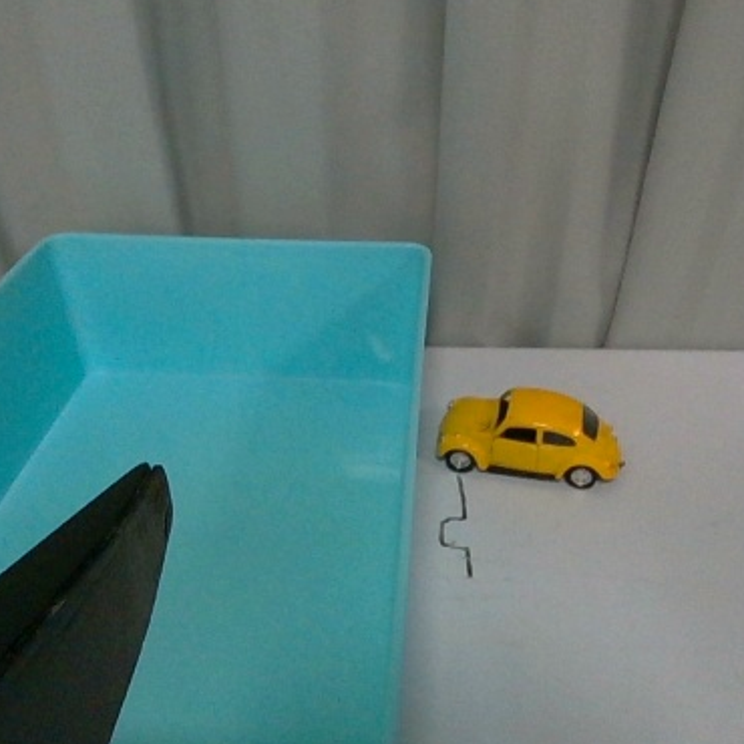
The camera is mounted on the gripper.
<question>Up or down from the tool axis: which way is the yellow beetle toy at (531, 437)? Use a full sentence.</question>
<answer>In the tool frame, pointing straight at the yellow beetle toy at (531, 437) requires the gripper to move down.</answer>
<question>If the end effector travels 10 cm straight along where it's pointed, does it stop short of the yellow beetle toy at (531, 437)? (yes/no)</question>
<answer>yes</answer>
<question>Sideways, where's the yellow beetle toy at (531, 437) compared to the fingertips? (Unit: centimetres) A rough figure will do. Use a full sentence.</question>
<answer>The horizontal offset in the image from the tool tip to the yellow beetle toy at (531, 437) is 6 cm to the right.</answer>
